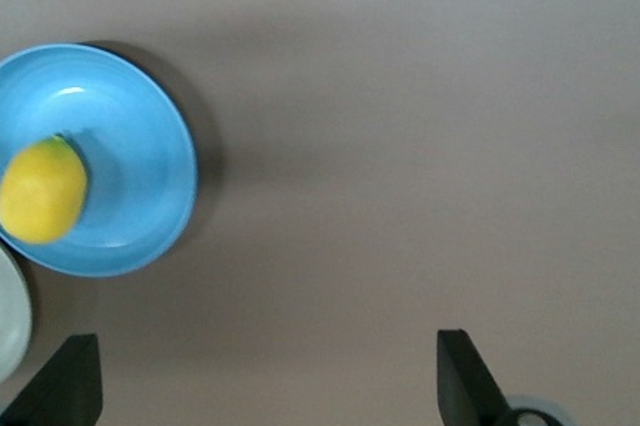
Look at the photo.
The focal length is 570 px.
> As the picture shows it, must the lemon be moved right or left so that it lines up with the unmoving gripper? Answer in JSON.
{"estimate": "right"}
> As seen in the picture, which way should the gripper move horizontally to close the gap between itself and the blue plate @ (79,92)? Answer in JSON.
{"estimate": "left"}
> The blue plate @ (79,92) is the goal: which vertical direction on screen gets the lemon there? Answer in JSON.
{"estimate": "up"}
